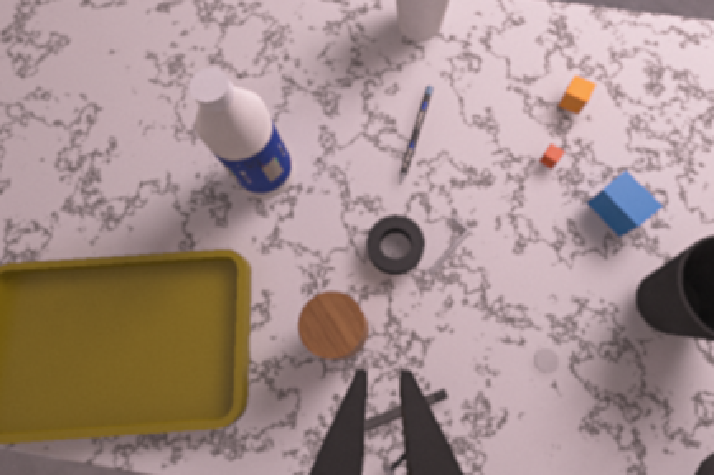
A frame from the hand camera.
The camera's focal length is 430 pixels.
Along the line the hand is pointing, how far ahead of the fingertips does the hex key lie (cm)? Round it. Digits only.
28
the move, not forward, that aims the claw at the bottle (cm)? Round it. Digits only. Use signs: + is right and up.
(-12, +12)
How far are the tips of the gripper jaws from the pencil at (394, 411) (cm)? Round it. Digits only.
25
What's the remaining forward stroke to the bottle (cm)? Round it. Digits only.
20
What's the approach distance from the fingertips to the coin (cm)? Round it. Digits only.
24
